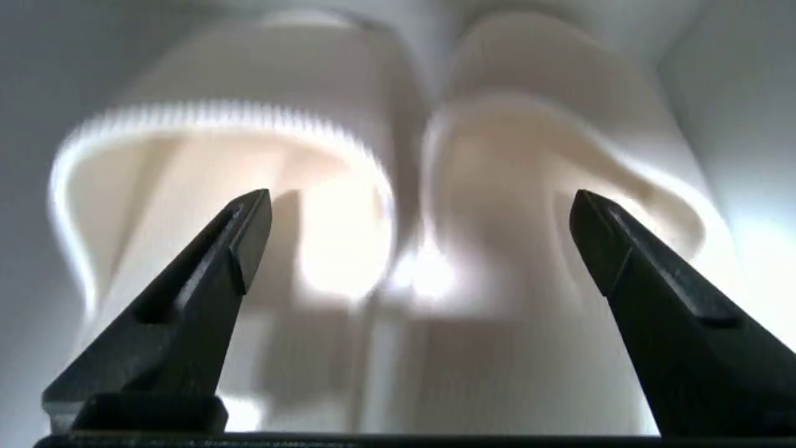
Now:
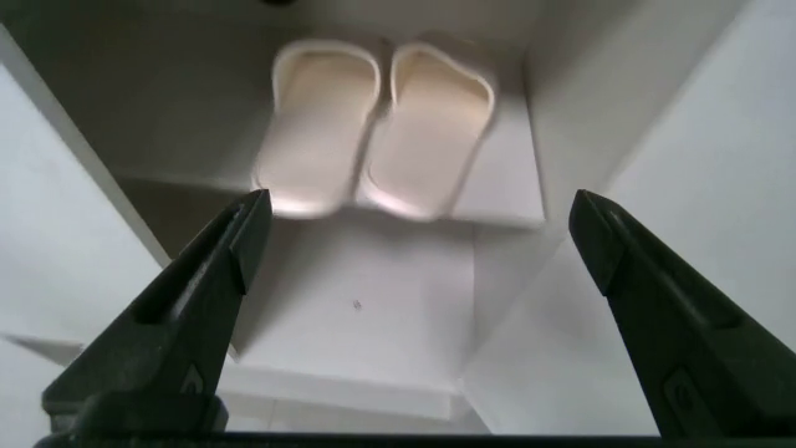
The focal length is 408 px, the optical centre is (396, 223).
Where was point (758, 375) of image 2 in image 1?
on the gripper
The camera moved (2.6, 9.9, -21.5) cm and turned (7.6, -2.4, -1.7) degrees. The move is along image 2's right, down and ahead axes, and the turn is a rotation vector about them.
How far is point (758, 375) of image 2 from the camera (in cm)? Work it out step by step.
In image 1: it moves with the camera, so can't triangulate
Depth ≈ 6.7 cm
